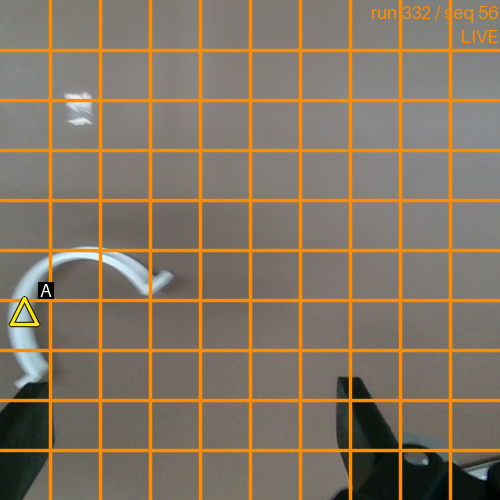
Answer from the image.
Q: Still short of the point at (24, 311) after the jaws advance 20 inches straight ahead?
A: No
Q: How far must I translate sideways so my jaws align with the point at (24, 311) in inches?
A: Left 7.9 inches
